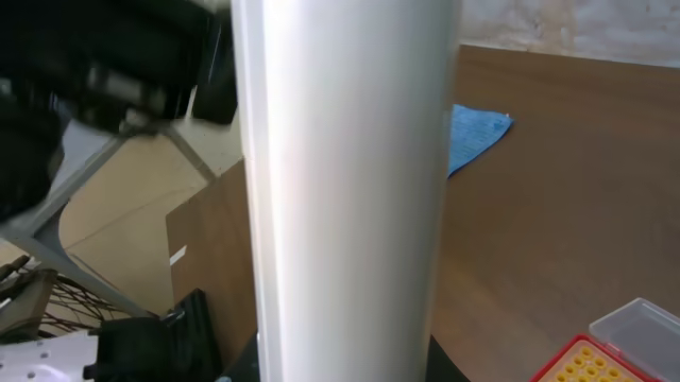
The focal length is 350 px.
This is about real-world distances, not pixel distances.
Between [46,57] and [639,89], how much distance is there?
637mm

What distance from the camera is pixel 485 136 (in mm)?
541

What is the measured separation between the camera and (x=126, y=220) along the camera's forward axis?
4.045 ft

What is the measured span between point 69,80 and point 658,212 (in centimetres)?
49.7

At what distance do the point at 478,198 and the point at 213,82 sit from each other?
1.265ft

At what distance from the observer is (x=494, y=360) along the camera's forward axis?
13.02 inches

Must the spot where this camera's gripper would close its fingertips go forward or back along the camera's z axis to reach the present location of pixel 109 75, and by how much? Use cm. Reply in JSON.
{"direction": "forward", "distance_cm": 7.1}

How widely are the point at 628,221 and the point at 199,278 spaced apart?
0.64 m

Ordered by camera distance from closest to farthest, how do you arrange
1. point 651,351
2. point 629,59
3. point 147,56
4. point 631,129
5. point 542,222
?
point 147,56, point 651,351, point 542,222, point 631,129, point 629,59

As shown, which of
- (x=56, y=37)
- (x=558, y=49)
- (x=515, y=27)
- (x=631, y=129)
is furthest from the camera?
(x=515, y=27)

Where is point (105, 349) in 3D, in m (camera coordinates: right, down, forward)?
(-0.237, 0.160, 0.352)

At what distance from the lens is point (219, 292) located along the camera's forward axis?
58.4 centimetres

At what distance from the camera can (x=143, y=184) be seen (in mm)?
1217

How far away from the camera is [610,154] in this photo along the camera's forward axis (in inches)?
16.80

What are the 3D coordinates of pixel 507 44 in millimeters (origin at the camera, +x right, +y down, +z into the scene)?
(337, -298, 688)

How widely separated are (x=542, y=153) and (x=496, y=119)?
102mm

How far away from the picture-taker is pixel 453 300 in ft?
1.28

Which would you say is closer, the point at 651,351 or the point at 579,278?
the point at 651,351

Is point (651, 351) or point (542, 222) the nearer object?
point (651, 351)

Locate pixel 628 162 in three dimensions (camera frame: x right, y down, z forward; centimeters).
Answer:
(34.4, -3.6, 40.8)

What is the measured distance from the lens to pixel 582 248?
1.197 feet

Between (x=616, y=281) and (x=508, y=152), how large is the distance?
0.746ft

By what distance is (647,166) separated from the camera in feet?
1.30

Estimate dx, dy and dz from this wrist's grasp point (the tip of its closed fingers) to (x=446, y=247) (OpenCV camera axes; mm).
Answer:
(138, 39, 342)

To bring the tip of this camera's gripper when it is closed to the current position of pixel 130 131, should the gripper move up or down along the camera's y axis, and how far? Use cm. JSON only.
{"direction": "up", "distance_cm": 6.3}

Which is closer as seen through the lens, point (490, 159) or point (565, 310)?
point (565, 310)

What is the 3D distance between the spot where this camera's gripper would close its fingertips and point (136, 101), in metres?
0.15
